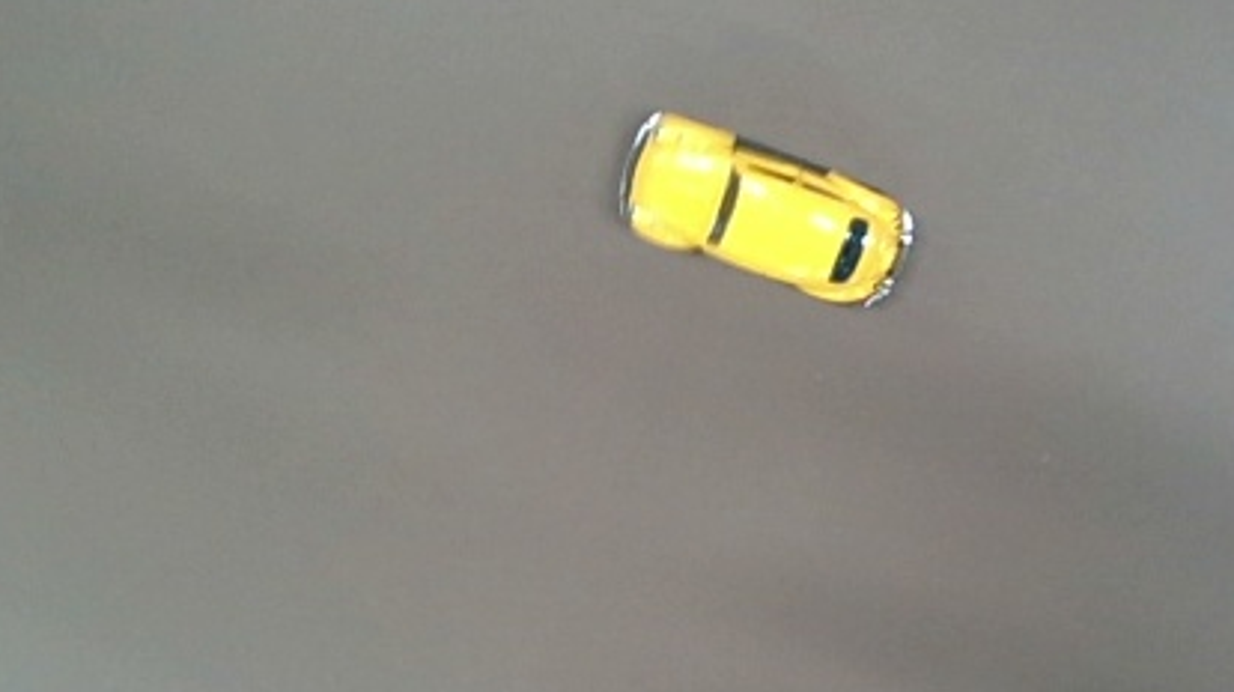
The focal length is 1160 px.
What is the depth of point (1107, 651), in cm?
51.5
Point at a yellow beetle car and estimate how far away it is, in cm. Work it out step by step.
Position in the image: (707, 192)
Opposite edges: (628, 166), (905, 258)
Size in the image = sqrt((905 - 628)**2 + (258 - 166)**2) = 292 px
True size ~ 11.1 cm
Distance from the camera = focal length * true size / size in the image = 1160 * 11.1 / 292 = 44.1 cm
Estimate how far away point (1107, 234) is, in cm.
45.5
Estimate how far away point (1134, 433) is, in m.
0.48
